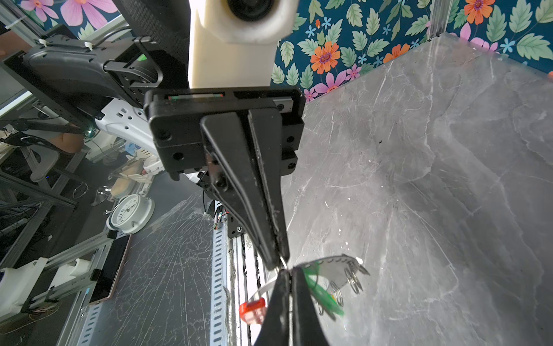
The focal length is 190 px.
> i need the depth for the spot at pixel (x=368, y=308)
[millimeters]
318 millimeters
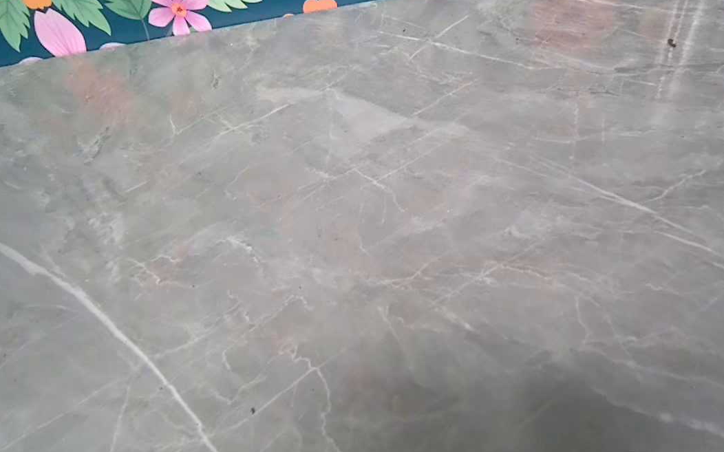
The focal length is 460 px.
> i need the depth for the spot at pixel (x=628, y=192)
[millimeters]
221 millimeters
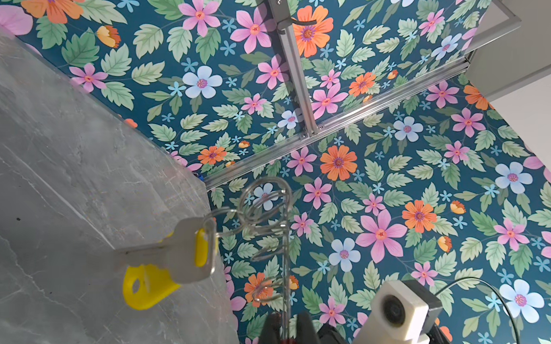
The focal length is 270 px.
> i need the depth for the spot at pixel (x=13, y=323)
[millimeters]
278 millimeters
